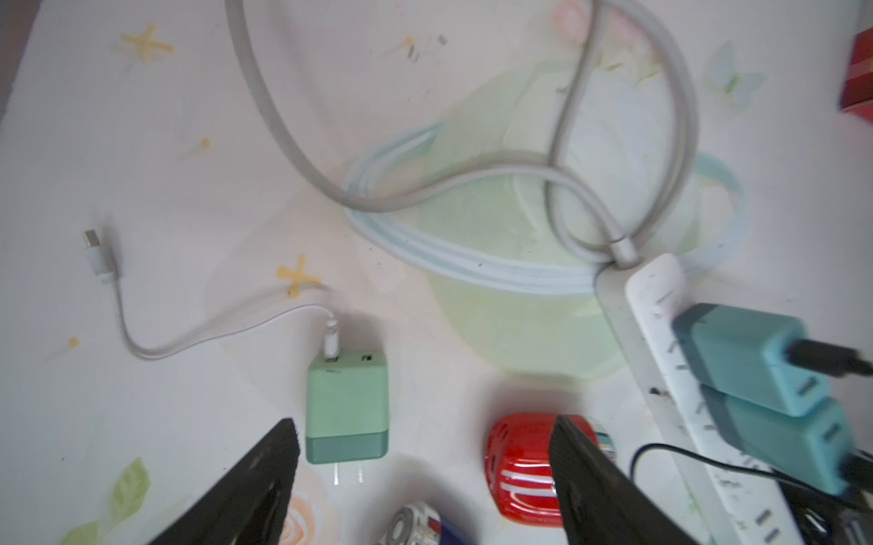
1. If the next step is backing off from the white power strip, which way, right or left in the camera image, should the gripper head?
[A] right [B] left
B
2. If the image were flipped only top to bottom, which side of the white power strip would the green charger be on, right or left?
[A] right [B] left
B
